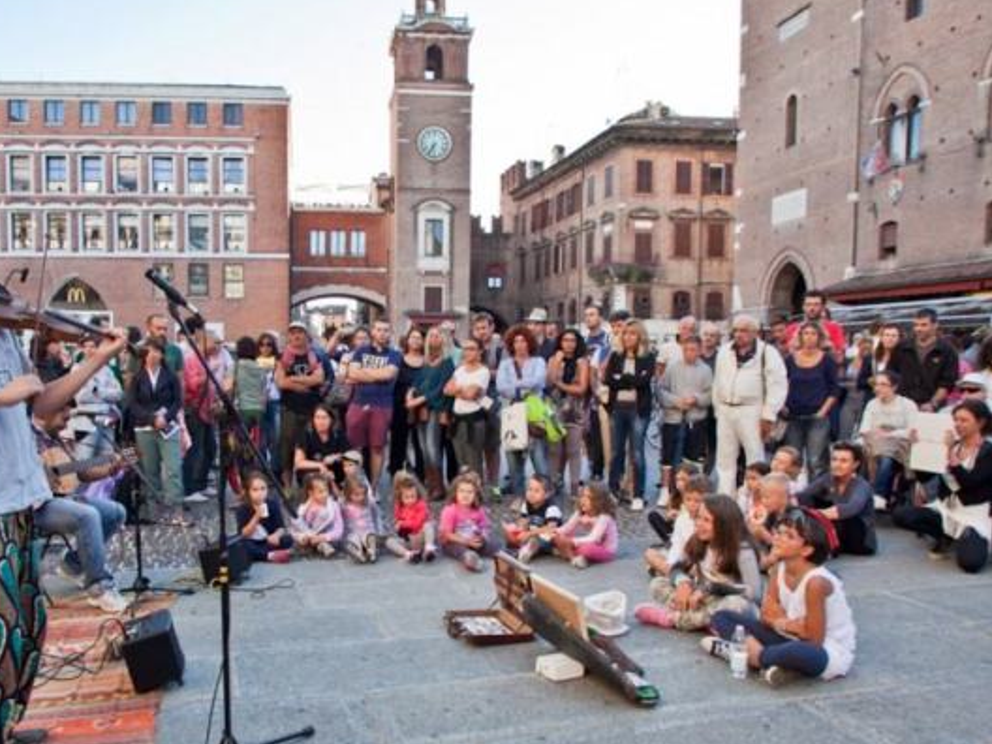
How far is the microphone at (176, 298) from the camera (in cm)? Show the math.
Edge pixels: (151, 267), (198, 331)
Real size parallel to the image plane: about 31.6 cm
Size in pixels = sqrt((198 - 151)^2 + (331 - 267)^2) = 79 px
Focal length: about 870 px
Distance from the camera = focal length * real size / size in pixels = 870 * 31.6 / 79 = 348.0 cm
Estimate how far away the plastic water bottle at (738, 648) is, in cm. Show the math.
Edge pixels: (736, 625), (739, 679)
Real size parallel to the image plane: about 28.1 cm
Size in pixels = sqrt((739 - 736)^2 + (679 - 625)^2) = 54 px
Distance from the camera = focal length * real size / size in pixels = 870 * 28.1 / 54 = 452.7 cm
